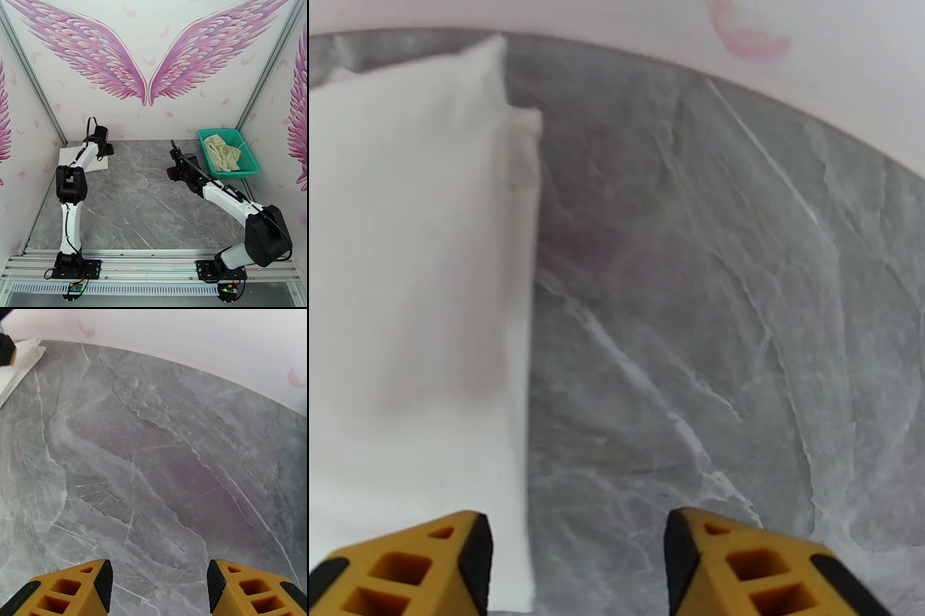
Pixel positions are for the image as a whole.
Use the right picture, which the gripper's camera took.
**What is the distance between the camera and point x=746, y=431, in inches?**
About 6.9 inches.

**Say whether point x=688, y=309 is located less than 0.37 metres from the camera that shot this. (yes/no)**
Yes.

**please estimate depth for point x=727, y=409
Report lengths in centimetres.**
Its depth is about 17.5 centimetres.

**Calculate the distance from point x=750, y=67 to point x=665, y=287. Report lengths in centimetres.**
I get 12.9 centimetres.

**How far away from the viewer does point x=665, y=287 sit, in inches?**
Roughly 6.9 inches from the viewpoint.

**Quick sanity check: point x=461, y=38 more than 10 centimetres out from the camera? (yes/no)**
Yes.

